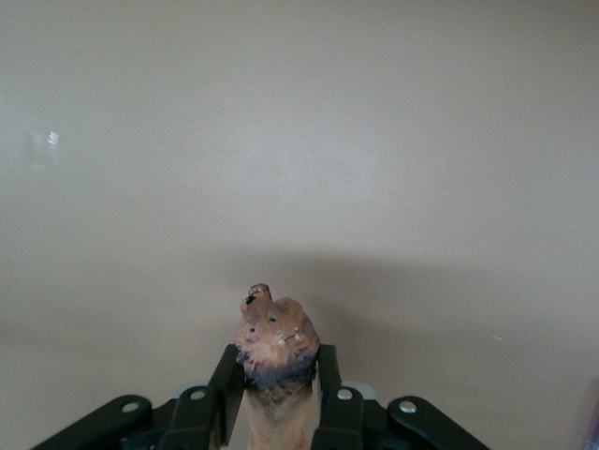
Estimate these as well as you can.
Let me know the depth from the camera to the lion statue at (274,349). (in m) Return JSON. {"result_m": 0.139}
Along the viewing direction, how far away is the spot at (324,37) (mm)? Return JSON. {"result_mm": 291}
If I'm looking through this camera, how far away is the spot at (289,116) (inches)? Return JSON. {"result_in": 11.7}
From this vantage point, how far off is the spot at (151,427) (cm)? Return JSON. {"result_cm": 10.8}
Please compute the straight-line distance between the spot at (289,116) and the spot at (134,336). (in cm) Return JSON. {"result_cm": 23.2}
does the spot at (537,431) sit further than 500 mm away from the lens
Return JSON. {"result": false}
